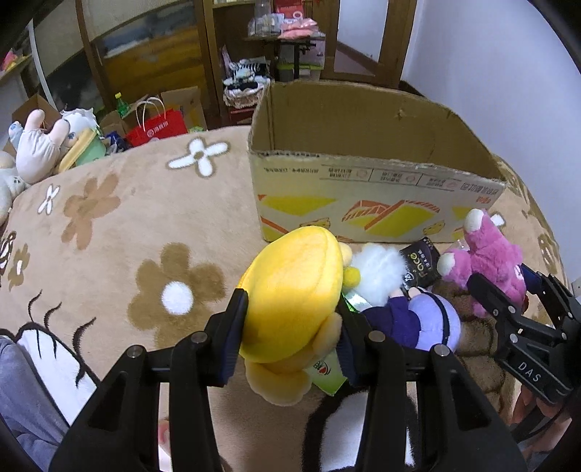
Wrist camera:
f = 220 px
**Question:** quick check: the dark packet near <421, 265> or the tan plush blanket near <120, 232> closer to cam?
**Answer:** dark packet

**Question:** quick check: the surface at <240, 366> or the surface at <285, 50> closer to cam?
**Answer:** surface at <240, 366>

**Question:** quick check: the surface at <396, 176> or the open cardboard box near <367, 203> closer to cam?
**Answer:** surface at <396, 176>

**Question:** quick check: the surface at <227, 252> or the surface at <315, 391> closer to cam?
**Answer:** surface at <315, 391>

